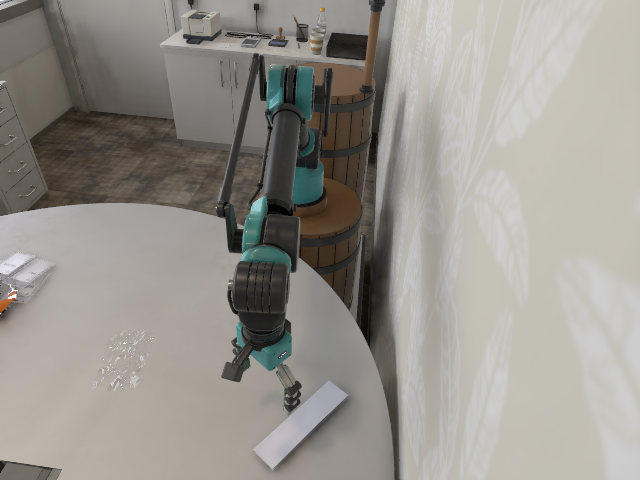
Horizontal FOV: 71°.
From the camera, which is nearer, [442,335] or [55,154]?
[442,335]

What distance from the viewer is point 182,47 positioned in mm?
2841

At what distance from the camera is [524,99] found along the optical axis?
0.413m

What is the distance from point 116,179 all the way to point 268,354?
2.644m

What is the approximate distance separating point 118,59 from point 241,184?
1498mm

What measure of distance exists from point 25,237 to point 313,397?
976mm

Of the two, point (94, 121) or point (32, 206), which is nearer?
point (32, 206)

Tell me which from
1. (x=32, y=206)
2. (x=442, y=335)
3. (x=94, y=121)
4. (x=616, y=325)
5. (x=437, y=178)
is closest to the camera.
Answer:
(x=616, y=325)

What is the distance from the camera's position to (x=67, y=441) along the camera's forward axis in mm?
850

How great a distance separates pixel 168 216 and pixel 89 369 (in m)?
0.570

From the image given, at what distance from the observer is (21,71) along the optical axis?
3.078m

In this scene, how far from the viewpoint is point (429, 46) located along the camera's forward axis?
43.65 inches

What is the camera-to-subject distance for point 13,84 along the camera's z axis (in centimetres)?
301.4

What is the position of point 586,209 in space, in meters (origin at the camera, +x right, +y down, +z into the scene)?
(0.168, -0.019, 0.282)

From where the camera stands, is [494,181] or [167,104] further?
[167,104]

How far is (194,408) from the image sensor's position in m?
0.915

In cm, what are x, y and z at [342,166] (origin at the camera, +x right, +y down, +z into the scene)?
(8.6, -28.1, 171.2)

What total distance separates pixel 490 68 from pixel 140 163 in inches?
116.75

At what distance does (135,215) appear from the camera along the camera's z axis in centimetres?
141.3

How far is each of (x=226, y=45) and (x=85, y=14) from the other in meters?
1.204

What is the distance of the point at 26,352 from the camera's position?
39.31 inches

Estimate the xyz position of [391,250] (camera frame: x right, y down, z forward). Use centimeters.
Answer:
(23.3, 3.4, 145.8)

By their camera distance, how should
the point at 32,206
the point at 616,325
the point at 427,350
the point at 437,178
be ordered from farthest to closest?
1. the point at 32,206
2. the point at 437,178
3. the point at 427,350
4. the point at 616,325
